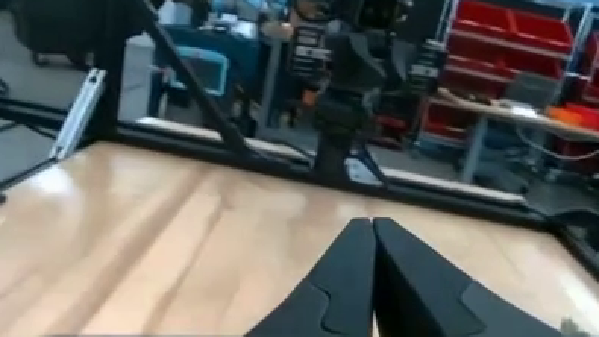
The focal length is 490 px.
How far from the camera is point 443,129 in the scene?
12.063ft

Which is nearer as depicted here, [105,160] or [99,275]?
[99,275]

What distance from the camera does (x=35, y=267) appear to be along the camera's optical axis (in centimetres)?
41.3

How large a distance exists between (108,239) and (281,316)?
456mm

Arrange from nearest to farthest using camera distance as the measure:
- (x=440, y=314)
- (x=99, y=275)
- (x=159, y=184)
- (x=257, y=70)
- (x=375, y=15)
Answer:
(x=440, y=314)
(x=99, y=275)
(x=375, y=15)
(x=159, y=184)
(x=257, y=70)

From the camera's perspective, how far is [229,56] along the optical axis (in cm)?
278.6

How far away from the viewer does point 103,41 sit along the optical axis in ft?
2.304

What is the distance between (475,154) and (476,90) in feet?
2.094

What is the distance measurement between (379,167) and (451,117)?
3.043 m

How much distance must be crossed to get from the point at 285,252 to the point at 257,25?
245.6 cm

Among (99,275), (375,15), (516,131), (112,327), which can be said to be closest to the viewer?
(112,327)

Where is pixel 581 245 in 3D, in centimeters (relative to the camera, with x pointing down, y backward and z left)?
(10.8, -67.1, -39.7)

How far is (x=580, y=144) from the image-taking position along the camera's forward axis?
3.594 meters

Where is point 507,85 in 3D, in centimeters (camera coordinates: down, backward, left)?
(-65.7, -378.9, -165.1)

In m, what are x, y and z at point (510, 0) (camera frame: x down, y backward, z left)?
(-1.442, -4.071, -1.813)

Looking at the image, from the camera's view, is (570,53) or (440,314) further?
(570,53)

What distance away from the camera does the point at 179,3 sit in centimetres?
440.4

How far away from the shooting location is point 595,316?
1.692ft

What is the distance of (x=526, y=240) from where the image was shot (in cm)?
68.4

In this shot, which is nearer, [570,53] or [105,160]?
[105,160]

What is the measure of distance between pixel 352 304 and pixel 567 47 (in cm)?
475.6

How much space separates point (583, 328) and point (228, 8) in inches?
102.47

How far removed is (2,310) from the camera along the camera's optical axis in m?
0.358
